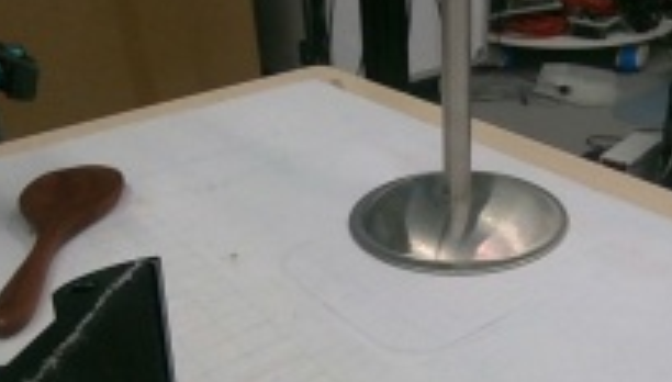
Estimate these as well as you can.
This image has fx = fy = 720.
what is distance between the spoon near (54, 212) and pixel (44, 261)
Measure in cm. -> 7.2
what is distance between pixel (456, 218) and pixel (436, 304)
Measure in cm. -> 8.9
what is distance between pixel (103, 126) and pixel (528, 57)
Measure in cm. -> 280.6
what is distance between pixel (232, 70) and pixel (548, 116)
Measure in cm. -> 117.1
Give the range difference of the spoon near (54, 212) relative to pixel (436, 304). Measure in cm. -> 13.5
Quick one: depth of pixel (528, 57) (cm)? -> 325.4
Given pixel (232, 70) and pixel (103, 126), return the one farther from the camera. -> pixel (232, 70)
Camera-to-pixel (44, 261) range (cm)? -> 46.6
